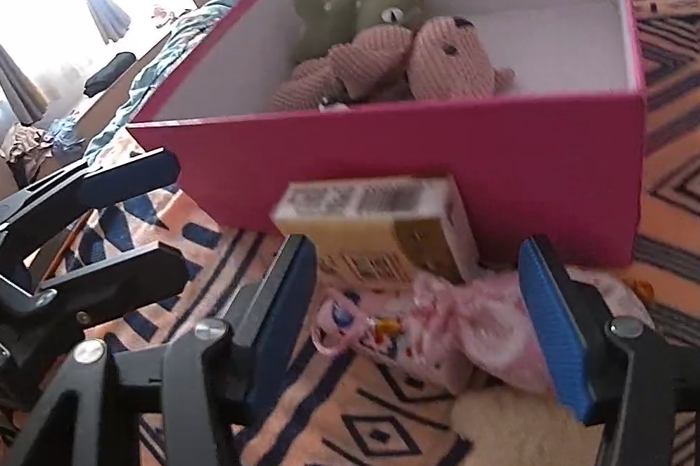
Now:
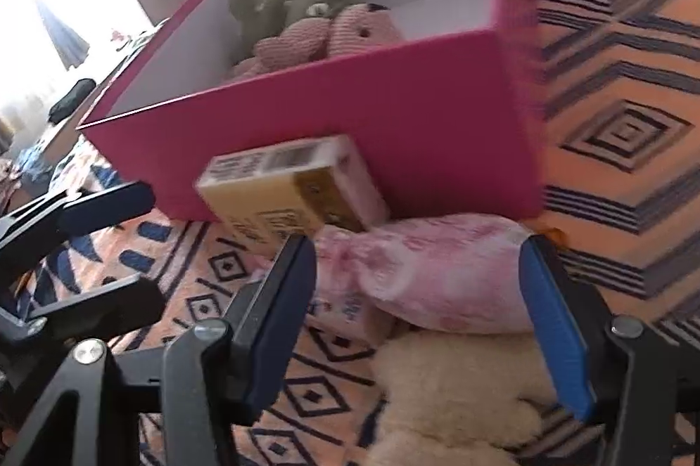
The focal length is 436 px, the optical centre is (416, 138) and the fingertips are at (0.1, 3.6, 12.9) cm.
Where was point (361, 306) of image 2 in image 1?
[451, 359]
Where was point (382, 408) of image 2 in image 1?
[461, 458]
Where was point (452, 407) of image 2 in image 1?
out of view
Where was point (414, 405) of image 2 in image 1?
[507, 465]
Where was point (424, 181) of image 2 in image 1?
[521, 228]
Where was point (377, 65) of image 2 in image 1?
[496, 115]
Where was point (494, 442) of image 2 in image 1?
out of view
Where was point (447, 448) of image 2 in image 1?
out of view
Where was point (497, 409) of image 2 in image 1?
out of view
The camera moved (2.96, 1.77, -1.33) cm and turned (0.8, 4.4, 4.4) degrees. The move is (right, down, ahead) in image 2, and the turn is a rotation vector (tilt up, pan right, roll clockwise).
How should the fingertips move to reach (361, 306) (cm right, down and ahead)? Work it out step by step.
In image 1: (451, 359)
Lens distortion: too large to triangulate
Depth ≈ 16.8 cm
Right of the camera ≈ -2.2 cm
Down from the camera ≈ 6.9 cm
Offset = (right, down, depth) − fingertips = (-2.2, 6.9, 16.8) − (0.1, 3.6, 12.9) = (-2.3, 3.3, 3.9) cm
Between the fingers? no
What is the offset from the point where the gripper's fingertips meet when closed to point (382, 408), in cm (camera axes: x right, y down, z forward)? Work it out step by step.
In image 1: (461, 458)
Lens distortion: too large to triangulate
Depth ≈ 15.7 cm
Right of the camera ≈ -1.4 cm
Down from the camera ≈ 11.4 cm
Offset = (right, down, depth) − fingertips = (-1.4, 11.4, 15.7) − (0.1, 3.6, 12.9) = (-1.5, 7.8, 2.8) cm
Between the fingers? no
